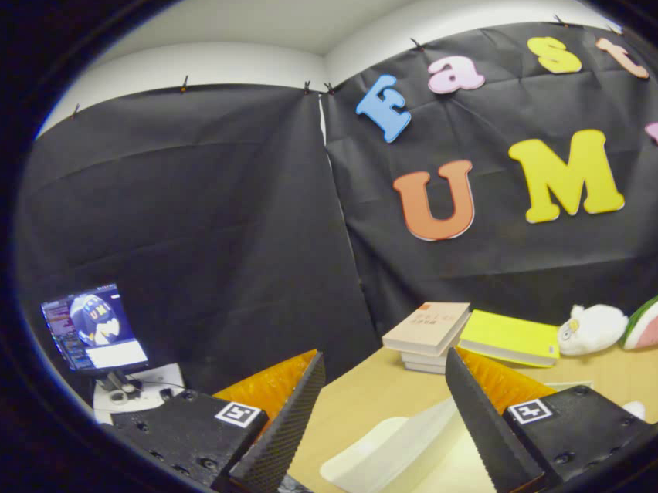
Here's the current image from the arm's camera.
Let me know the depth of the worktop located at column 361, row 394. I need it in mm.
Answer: Approximately 515 millimetres.
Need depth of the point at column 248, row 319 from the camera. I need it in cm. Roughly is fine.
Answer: Looks like 85 centimetres.
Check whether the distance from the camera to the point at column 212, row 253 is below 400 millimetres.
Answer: Nope
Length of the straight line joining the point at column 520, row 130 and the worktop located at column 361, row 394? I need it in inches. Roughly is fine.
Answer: Estimated: 42 inches.
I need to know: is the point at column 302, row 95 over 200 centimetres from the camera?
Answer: Nope
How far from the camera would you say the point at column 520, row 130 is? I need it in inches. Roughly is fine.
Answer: 22 inches from the camera.
